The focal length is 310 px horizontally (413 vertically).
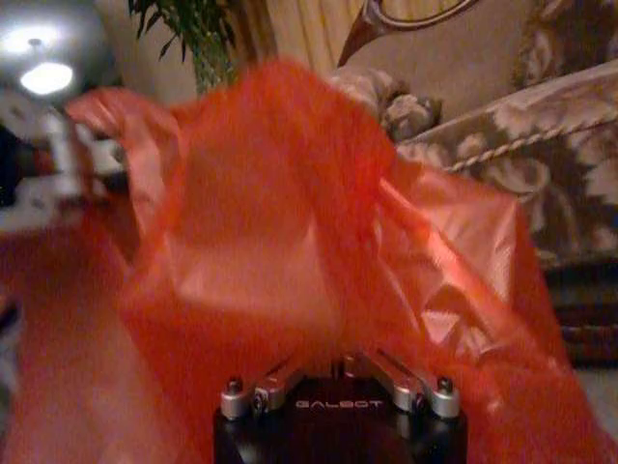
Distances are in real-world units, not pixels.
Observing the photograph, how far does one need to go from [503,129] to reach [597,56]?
23.54 inches

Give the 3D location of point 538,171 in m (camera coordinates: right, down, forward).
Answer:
(0.375, -0.083, 0.518)

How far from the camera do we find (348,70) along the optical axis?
118.4 centimetres

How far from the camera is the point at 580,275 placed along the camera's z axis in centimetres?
59.1

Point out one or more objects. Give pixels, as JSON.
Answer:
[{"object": "garbage bag", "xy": [291, 222]}]

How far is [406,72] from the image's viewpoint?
4.517ft

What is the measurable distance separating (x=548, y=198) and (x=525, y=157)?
0.206 feet

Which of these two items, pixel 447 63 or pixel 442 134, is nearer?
pixel 442 134

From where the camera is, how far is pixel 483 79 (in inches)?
46.96

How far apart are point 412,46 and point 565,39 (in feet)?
1.926

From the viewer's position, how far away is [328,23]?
2.152 meters

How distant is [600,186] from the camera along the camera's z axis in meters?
0.479

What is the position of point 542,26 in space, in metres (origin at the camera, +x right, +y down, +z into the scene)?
(0.706, -0.487, 0.957)

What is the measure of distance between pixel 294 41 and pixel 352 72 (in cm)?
135.0

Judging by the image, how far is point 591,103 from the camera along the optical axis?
1.607 ft

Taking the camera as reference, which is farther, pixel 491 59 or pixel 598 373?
pixel 491 59

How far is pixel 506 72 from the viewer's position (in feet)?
3.754
